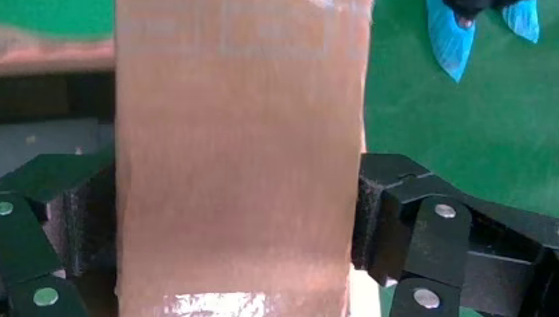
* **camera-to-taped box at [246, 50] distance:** 5 inches
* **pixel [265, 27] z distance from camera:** 5 inches
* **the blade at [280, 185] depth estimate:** not in the image
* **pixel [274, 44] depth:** 5 inches
